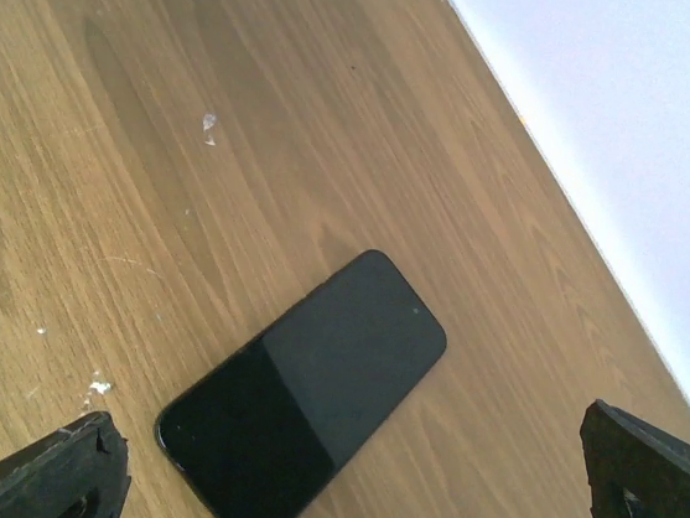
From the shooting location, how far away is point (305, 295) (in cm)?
24.7

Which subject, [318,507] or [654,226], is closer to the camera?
[318,507]

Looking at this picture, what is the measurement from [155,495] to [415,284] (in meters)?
0.170

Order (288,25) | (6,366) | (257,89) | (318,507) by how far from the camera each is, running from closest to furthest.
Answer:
(6,366) < (318,507) < (257,89) < (288,25)

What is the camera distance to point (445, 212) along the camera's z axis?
318 millimetres

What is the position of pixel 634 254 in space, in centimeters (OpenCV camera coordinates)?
(24.4, -0.4, 40.1)

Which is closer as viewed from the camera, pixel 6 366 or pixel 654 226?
pixel 6 366

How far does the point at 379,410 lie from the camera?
0.766 feet

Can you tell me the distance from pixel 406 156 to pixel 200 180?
0.139 metres

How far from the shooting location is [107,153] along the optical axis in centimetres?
22.5

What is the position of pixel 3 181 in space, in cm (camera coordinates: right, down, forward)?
(-14.0, -3.2, 19.9)

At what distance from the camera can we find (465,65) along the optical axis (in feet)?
1.274

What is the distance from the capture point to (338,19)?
335mm

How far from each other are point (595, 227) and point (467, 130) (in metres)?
0.154

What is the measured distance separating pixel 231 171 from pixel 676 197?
330 millimetres

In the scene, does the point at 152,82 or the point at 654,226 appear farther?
the point at 654,226

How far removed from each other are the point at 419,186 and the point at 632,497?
25.1 cm

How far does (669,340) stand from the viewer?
402mm

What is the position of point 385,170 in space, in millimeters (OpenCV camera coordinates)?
(26, -55, 306)

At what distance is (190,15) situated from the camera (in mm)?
275

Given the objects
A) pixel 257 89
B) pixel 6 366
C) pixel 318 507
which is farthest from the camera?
pixel 257 89

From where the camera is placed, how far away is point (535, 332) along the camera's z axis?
31.9 centimetres

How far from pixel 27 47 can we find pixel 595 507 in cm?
27.6
